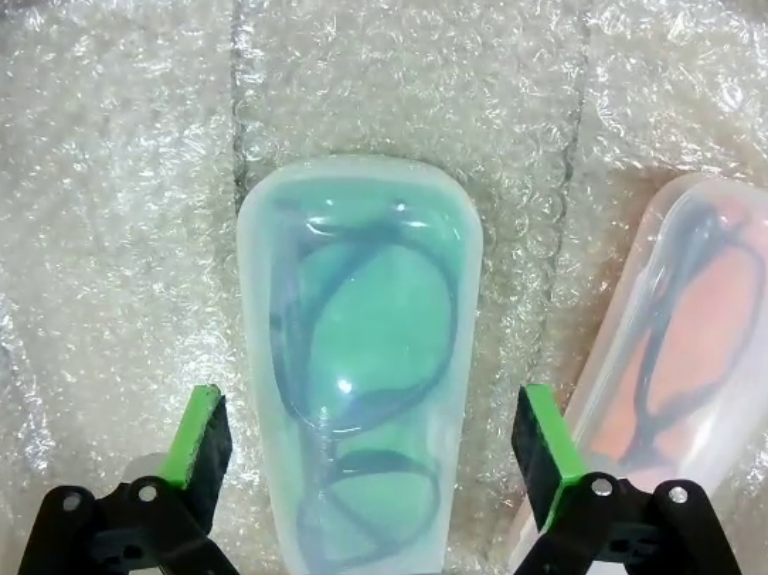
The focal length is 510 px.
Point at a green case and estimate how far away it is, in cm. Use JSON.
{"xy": [357, 344], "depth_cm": 13.5}
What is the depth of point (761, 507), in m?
0.158
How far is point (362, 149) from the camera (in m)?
0.128
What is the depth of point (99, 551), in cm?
7.7
